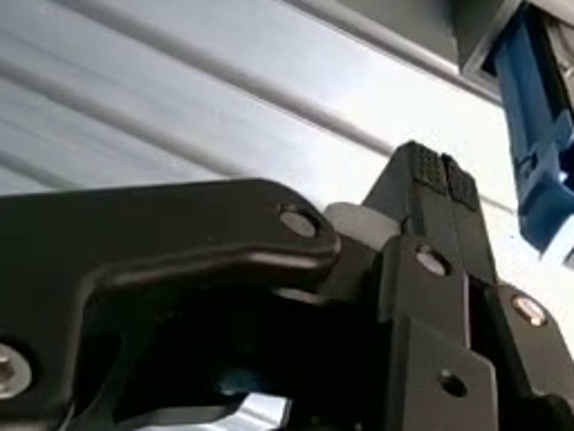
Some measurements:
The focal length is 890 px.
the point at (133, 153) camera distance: 15.0 in.
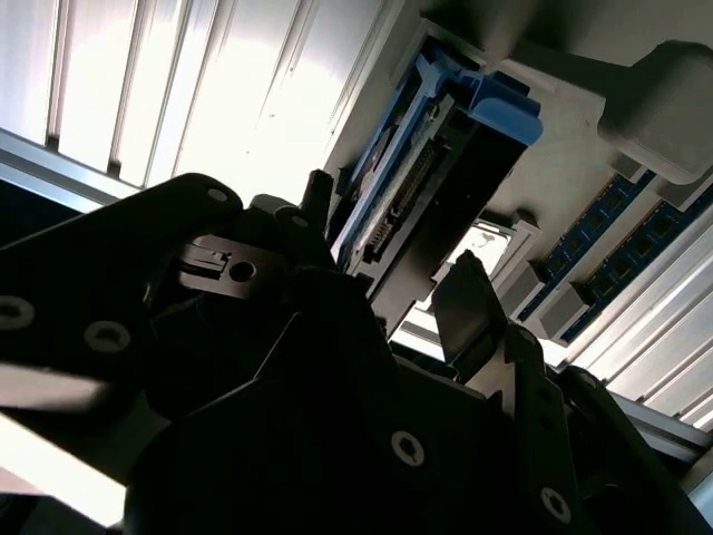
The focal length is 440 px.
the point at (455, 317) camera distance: 5.5 in.
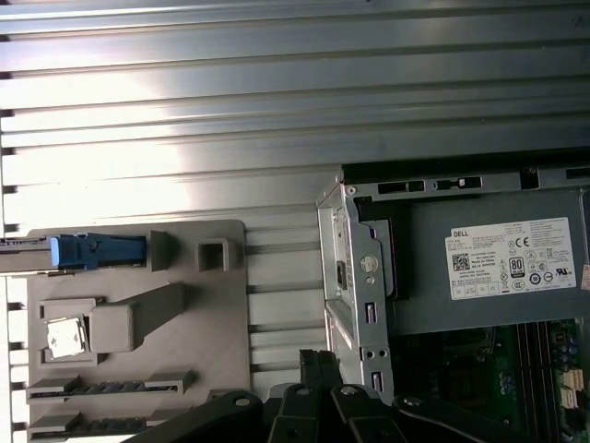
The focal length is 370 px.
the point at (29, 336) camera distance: 14.1 in.
